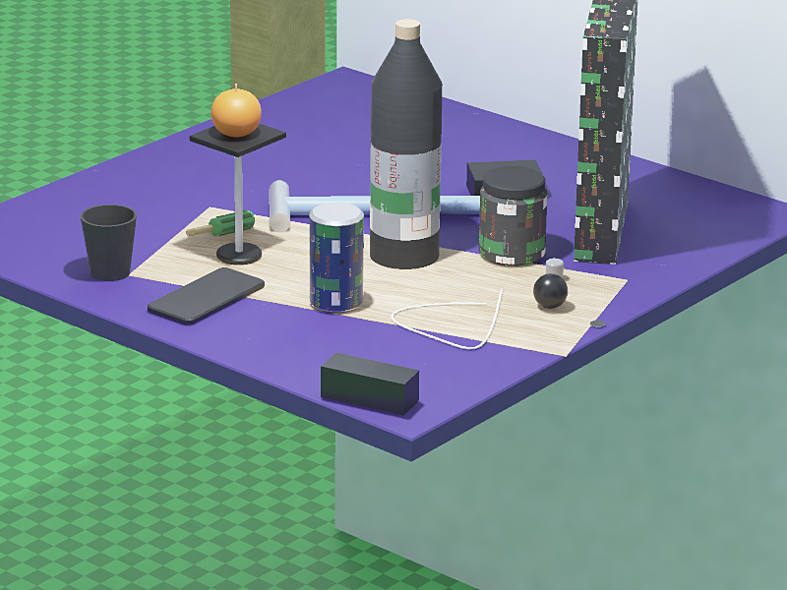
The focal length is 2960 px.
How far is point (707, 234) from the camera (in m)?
3.83
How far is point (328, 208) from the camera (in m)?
3.58
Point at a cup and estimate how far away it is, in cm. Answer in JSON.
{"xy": [109, 240], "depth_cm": 364.3}
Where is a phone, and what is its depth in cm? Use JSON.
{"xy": [206, 296], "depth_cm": 361.7}
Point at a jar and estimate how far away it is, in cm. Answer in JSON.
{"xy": [513, 216], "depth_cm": 369.5}
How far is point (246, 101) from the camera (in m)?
3.64
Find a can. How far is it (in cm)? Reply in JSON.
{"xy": [335, 258], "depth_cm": 356.2}
